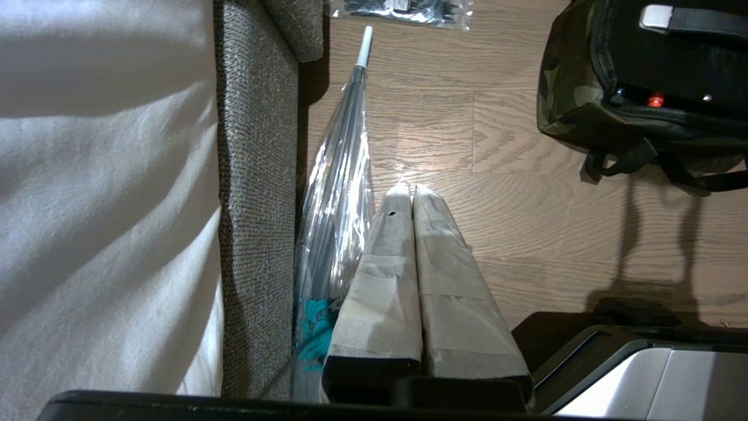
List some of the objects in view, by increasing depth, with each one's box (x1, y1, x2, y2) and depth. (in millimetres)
- white blanket: [0, 0, 223, 420]; 165 mm
- gray fabric sofa: [214, 0, 323, 400]; 337 mm
- camouflage bag: [537, 0, 748, 193]; 474 mm
- clear plastic umbrella: [292, 26, 373, 402]; 557 mm

